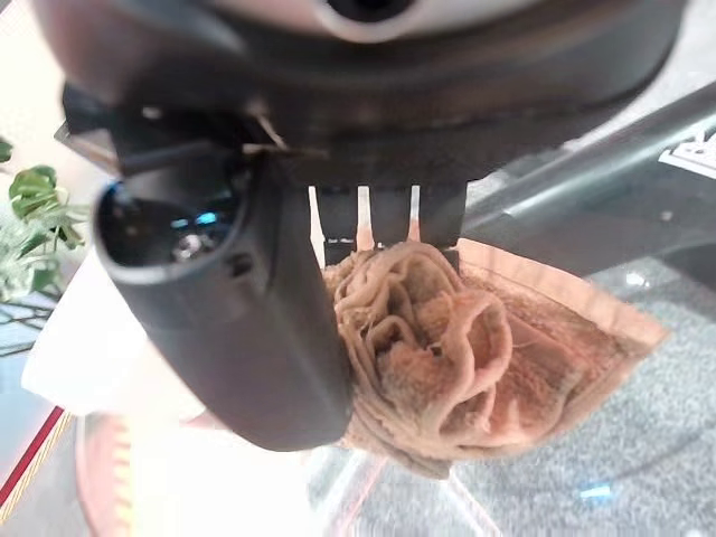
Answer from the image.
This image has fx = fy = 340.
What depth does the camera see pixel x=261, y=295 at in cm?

6.3 centimeters or so.

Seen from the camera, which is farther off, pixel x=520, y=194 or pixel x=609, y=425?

Probably pixel x=609, y=425.

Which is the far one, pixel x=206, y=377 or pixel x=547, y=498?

Pixel x=547, y=498, it's more distant.

